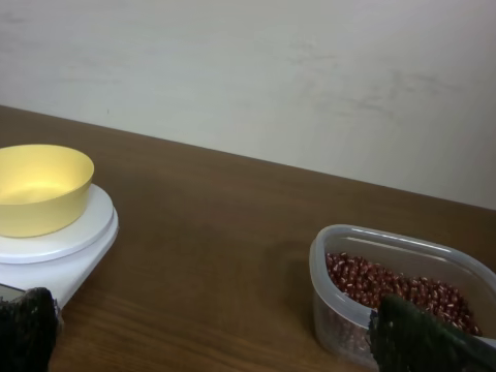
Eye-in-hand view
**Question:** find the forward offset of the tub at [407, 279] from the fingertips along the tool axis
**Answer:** Still 0.180 meters.

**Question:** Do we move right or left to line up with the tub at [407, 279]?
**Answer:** I'm going with right.

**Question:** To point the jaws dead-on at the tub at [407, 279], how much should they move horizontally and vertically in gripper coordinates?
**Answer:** The gripper should go 0.179 meters right and 0.141 meters down.

